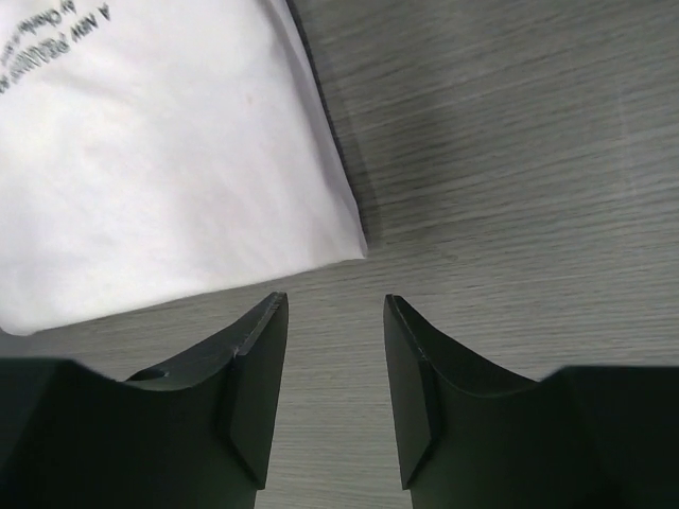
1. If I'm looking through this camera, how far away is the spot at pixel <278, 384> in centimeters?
12.4 cm
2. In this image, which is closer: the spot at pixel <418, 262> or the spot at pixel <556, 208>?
the spot at pixel <556, 208>
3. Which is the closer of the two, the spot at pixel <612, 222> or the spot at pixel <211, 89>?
the spot at pixel <612, 222>
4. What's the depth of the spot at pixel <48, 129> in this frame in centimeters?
20.8 cm
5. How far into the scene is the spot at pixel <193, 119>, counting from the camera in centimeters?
18.6 cm
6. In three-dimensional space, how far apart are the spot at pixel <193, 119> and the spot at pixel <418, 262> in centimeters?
11.9 cm
